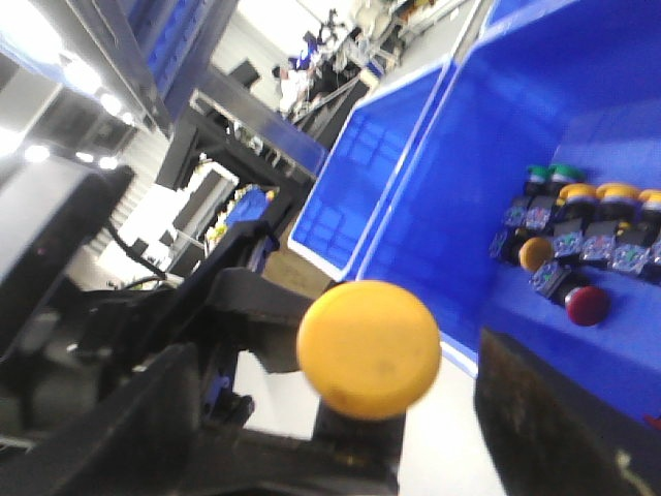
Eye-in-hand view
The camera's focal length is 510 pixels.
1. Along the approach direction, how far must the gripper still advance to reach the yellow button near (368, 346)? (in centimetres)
I'd say 1.5 cm.
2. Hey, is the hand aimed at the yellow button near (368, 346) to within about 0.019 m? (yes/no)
yes
